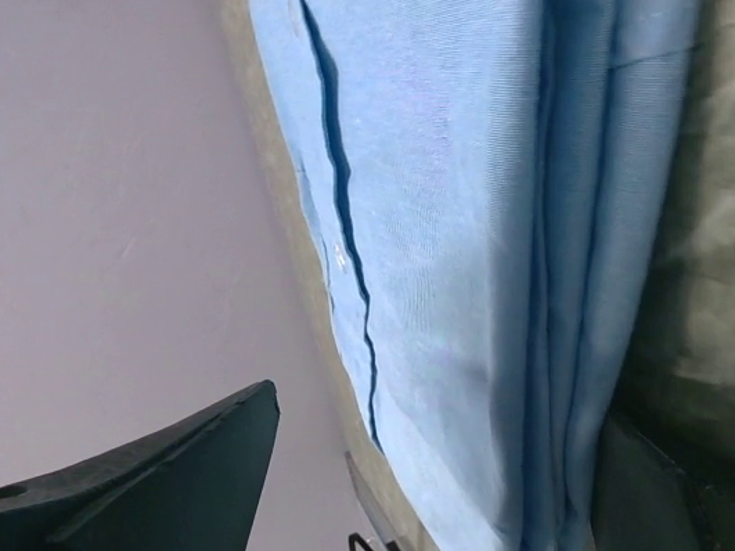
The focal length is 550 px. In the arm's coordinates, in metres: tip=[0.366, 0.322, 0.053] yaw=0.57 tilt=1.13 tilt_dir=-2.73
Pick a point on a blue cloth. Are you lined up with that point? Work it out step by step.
Blue cloth: pixel (481, 146)
Where the gripper would land if it went straight down: (545, 353)
Offset right in the picture ≈ 0.007 m, after correcting for the viewing angle (in raw pixels, the point is left of the landing spot)
Offset up in the picture ≈ 0.072 m
Picture right, in the arm's axes = (cos(yaw), sin(yaw)) = (cos(0.57), sin(0.57)) = (0.842, 0.540)
Picture up, in the arm's axes = (-sin(yaw), cos(yaw)) = (-0.540, 0.842)
Move = offset right * picture right + offset up * picture up = 0.007 * (0.842, 0.540) + 0.072 * (-0.540, 0.842) = (-0.033, 0.064) m
Goal = tip + move = (0.366, 0.322) + (-0.033, 0.064) = (0.333, 0.386) m
Distance to move = sqrt((-0.033)^2 + 0.064^2) = 0.072 m
Lined up (within 0.02 m)? 0.072 >= 0.02, so no
